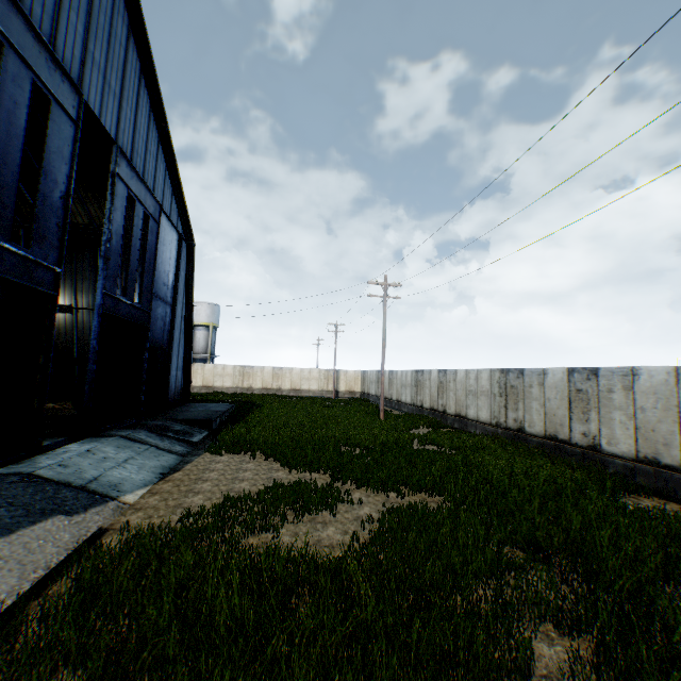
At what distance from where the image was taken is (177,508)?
769 centimetres

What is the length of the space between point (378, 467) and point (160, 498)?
241 inches

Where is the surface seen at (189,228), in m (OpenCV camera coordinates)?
(-9.71, -7.24, 21.97)

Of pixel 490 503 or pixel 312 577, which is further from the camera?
pixel 490 503

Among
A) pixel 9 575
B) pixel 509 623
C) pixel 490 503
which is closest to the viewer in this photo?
pixel 509 623

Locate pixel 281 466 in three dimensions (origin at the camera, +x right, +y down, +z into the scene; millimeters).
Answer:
(-1951, 4166, 11250)

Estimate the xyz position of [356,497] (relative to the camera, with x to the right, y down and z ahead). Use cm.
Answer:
(43, 408, 884)

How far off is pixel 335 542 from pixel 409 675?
135 inches

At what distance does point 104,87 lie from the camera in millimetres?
11742

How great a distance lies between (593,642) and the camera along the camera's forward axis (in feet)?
13.8

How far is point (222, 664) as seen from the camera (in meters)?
3.33

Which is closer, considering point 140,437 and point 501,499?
point 501,499

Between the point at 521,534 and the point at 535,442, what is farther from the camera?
the point at 535,442

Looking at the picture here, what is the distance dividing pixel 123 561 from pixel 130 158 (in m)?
15.0

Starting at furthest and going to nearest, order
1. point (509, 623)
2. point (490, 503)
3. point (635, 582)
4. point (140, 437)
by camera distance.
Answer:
point (140, 437)
point (490, 503)
point (635, 582)
point (509, 623)

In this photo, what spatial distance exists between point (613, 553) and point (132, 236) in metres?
17.7

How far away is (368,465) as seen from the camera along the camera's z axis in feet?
34.1

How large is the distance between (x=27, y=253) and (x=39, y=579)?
736cm

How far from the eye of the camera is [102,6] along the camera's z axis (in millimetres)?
11328

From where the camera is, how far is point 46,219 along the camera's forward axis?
29.8 feet

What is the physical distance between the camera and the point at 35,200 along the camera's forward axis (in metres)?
8.70

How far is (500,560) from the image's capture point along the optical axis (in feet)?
18.5

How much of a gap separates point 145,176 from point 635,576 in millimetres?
20019
